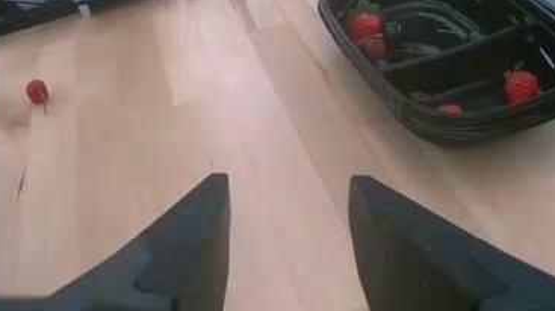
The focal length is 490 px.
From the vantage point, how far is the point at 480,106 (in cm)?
39.5

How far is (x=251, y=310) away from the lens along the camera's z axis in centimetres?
30.9

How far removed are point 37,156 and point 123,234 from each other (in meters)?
0.142

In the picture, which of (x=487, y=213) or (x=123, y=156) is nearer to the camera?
(x=487, y=213)

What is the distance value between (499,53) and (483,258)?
382 millimetres

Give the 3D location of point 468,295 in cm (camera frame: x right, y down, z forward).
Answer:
(2.4, 1.7, 6.4)

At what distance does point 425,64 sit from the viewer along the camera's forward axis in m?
0.388

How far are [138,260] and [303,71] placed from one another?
41.2 centimetres

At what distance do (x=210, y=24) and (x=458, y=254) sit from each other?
0.517 metres

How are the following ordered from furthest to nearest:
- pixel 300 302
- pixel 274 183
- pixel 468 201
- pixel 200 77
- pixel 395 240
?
1. pixel 200 77
2. pixel 274 183
3. pixel 468 201
4. pixel 300 302
5. pixel 395 240

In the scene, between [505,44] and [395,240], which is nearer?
[395,240]

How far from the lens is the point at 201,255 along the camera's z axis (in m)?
0.071

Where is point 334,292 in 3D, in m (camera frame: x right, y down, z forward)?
(0.035, 0.083, 0.310)

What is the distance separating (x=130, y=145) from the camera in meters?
0.430

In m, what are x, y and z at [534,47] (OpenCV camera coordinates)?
(0.206, -0.088, 0.401)

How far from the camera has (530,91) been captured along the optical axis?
0.386 metres

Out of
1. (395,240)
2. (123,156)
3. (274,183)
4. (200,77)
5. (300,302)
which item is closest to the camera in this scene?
(395,240)

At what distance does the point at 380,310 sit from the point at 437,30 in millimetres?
404

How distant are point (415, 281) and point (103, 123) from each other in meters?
0.425

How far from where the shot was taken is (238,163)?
0.396 meters

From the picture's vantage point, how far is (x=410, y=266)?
0.080 metres

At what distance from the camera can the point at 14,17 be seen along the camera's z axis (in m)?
0.607

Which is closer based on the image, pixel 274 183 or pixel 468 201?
pixel 468 201
